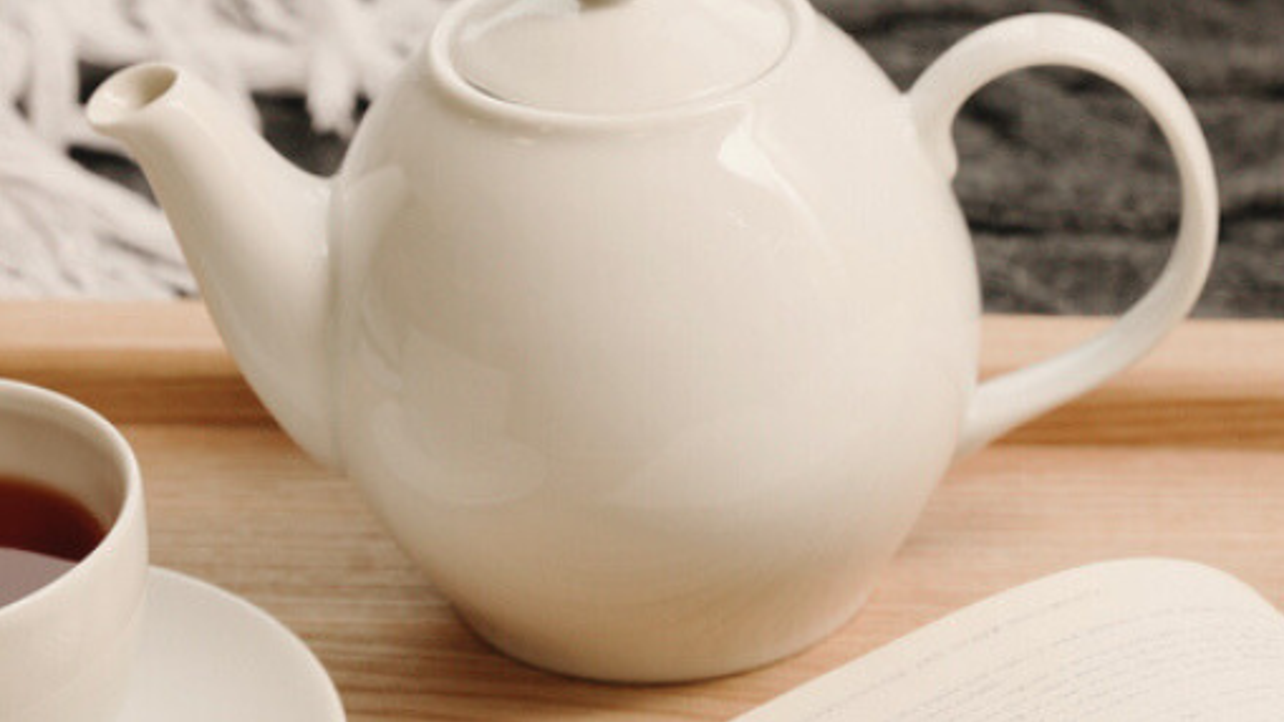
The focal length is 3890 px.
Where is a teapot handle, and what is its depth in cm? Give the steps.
Pixel: (1189, 198)
Opposite edges: (1058, 13), (1096, 384)
Size in pixels = √((1096 − 1058)² + (384 − 13)²) = 373 px
True size ≈ 7.5 cm
Depth = focal length × true size / size in pixels = 3890 × 7.5 / 373 = 78.2 cm
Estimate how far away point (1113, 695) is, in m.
0.744
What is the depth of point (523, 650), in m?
0.804
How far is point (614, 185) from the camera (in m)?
0.743
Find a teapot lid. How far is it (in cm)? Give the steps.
Pixel: (621, 21)
Opposite edges: (452, 36), (785, 8)
Size in pixels = √((785 − 452)² + (36 − 8)²) = 334 px
True size ≈ 6.5 cm
Depth = focal length × true size / size in pixels = 3890 × 6.5 / 334 = 75.7 cm
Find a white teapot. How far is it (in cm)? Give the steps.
Pixel: (639, 291)
Opposite edges: (203, 281), (1181, 319)
Size in pixels = √((1181 − 203)² + (319 − 281)²) = 979 px
True size ≈ 19.1 cm
Depth = focal length × true size / size in pixels = 3890 × 19.1 / 979 = 75.9 cm
